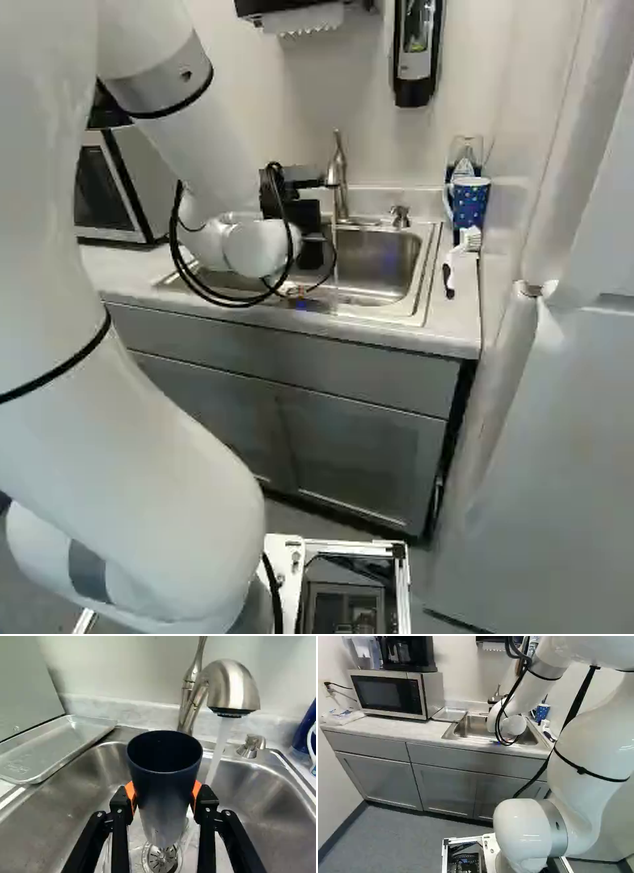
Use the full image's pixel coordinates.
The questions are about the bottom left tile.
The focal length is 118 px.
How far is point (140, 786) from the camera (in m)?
0.103
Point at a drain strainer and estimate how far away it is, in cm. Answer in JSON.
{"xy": [162, 859], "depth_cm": 32.4}
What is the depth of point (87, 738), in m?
0.380
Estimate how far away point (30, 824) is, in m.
0.221
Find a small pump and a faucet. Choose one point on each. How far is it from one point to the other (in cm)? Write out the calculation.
Small pump: at (251, 746), depth ≈ 33.2 cm
Faucet: at (232, 685), depth ≈ 11.5 cm
Gap in the image plane ≈ 18.7 cm
Depth gap = 33.2 - 11.5 = 21.7 cm
Straight-line distance = √(gap in the image plane² + depth gap²) = √(18.7² + 21.7²) = 28.6 cm
